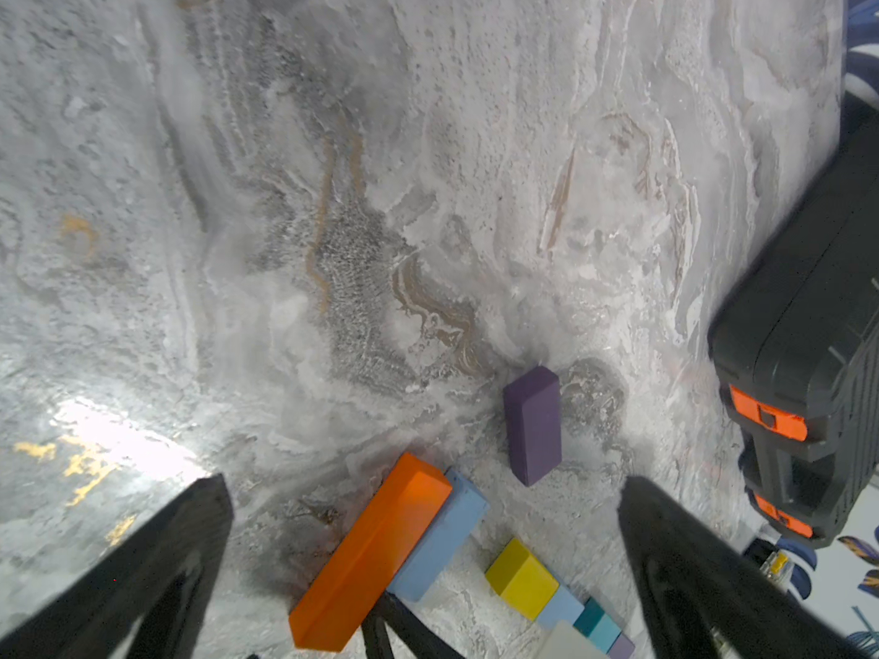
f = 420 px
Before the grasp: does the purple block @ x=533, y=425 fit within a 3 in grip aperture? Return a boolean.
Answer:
True
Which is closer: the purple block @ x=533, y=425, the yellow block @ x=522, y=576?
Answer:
The purple block.
